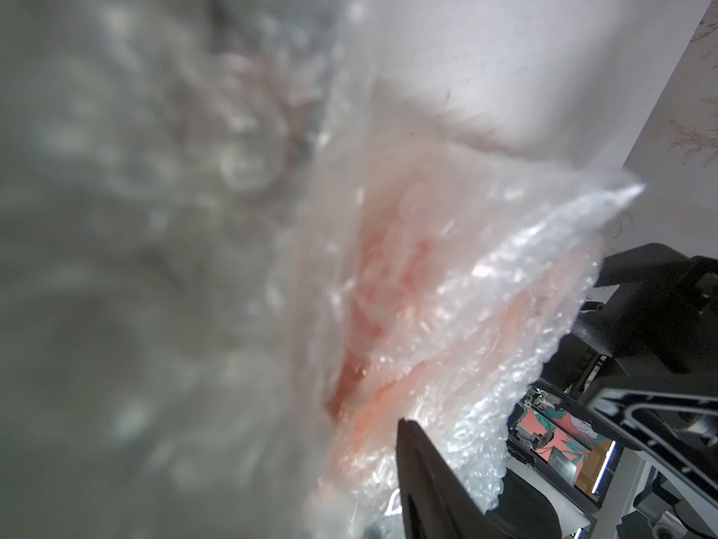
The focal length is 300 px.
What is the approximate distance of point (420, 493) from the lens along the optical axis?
73 millimetres

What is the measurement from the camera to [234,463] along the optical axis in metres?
0.070

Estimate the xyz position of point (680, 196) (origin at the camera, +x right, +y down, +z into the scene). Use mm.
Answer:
(450, -96, 461)

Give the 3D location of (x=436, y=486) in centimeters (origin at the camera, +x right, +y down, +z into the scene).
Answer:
(1.7, 4.5, 6.8)

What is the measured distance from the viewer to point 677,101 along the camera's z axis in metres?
0.420

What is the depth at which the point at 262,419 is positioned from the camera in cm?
7.3

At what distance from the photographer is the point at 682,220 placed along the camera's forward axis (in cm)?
47.0

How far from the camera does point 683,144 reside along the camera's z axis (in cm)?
43.5

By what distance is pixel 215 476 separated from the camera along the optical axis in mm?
67

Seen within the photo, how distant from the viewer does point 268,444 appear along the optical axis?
0.077 metres

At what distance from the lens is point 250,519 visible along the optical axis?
80mm
